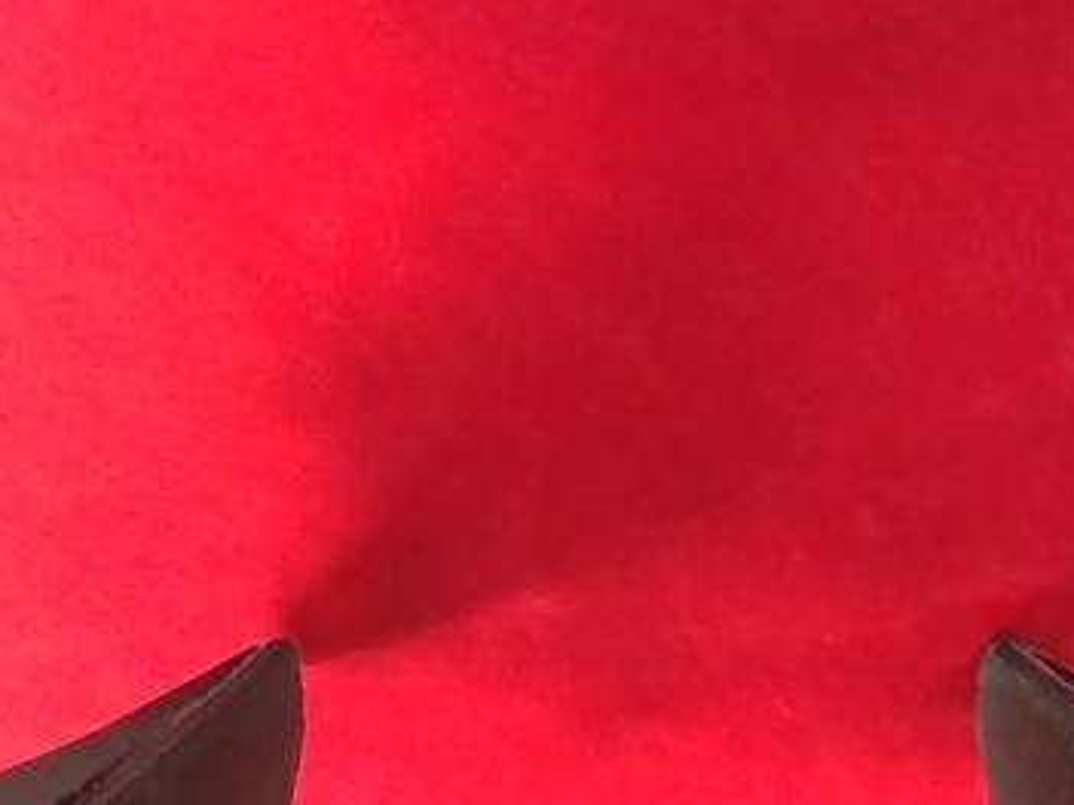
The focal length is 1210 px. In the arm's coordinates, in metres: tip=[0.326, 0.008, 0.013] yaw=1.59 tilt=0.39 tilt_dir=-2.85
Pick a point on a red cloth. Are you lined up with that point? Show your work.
Red cloth: pixel (647, 258)
Where the gripper would land: (637, 674)
Offset right in the picture ≈ 0.002 m
Offset up in the picture ≈ 0.051 m
Picture right, in the arm's axes = (cos(yaw), sin(yaw)) = (cos(1.59), sin(1.59)) = (-0.019, 1.000)
Picture up, in the arm's axes = (-sin(yaw), cos(yaw)) = (-1.000, -0.019)
Move = offset right × picture right + offset up × picture up = 0.002 × (-0.019, 1.000) + 0.051 × (-1.000, -0.019) = (-0.051, 0.001) m
Goal = tip + move = (0.326, 0.008) + (-0.051, 0.001) = (0.275, 0.009) m
Distance to move = √((-0.051)² + 0.001²) = 0.051 m
Lined up (within 0.02 m)? 0.051 ≥ 0.02, so no
